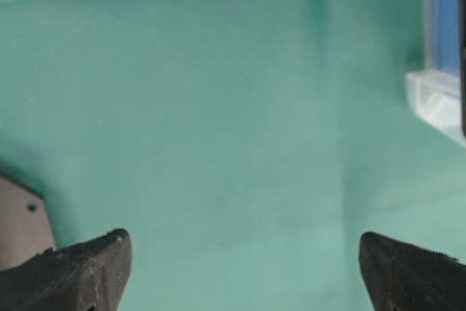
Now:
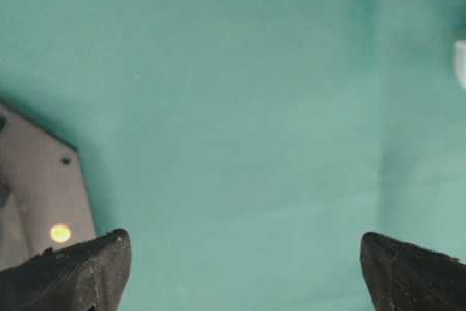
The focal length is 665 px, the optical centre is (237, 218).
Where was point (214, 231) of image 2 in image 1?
[183, 268]
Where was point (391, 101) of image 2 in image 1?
[348, 133]
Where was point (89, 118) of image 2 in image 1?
[54, 165]
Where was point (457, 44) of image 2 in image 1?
[408, 75]
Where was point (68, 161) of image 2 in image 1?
[34, 208]
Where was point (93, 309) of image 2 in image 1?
on the gripper
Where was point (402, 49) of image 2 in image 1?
[355, 83]
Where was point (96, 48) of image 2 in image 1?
[57, 97]
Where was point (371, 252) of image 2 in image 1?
on the gripper
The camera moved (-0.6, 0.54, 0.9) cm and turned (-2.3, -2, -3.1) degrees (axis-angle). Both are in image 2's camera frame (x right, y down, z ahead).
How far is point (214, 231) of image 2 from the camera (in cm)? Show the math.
Same point in image 1: (183, 268)
Lens distortion: small
Without the rotation = (183, 268) rotated by (2.3, 2, 3.1) degrees = (205, 239)
Shift in x = 205 - 214 = -9 px, too small to triangulate
Estimated depth ≈ 43.0 cm
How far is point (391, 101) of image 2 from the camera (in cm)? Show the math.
Same point in image 1: (348, 133)
Lens distortion: small
Without the rotation = (348, 133) rotated by (2.3, 2, 3.1) degrees = (378, 112)
Shift in x = 378 - 391 = -13 px
Pixels from centre = 378 - 237 = 141 px
Depth = (focal length · move right - pixels from centre · move ahead) / shift = (665 · (-0.6) - 141 · 0.9) / (-13) = (-399 - 126.9) / (-13) = -525.9 / (-13) = 40.5 cm
